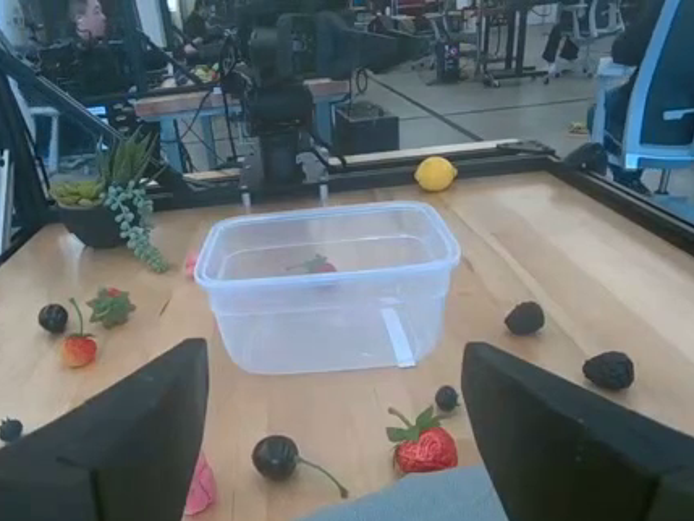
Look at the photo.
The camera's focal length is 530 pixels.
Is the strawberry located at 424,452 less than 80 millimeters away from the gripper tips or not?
no
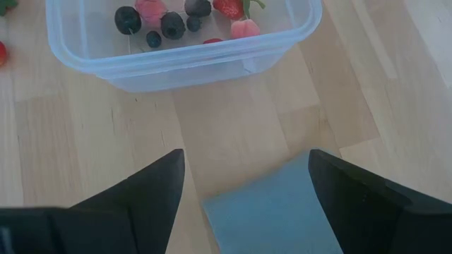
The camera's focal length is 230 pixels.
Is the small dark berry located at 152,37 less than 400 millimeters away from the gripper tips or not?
yes
